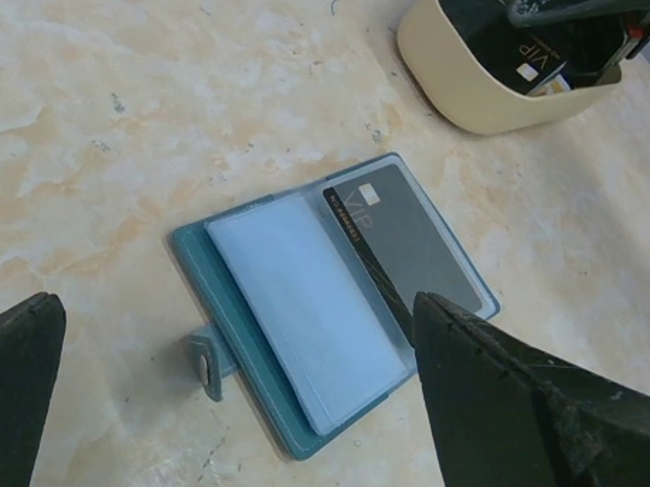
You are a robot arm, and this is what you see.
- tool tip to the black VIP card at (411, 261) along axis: 98 mm.
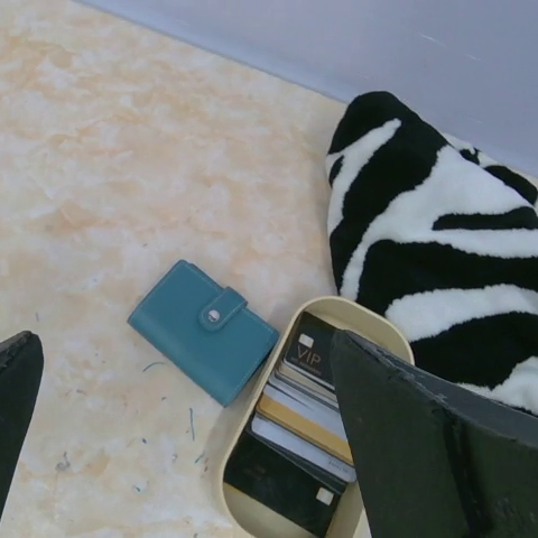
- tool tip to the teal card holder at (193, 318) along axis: 143 mm.
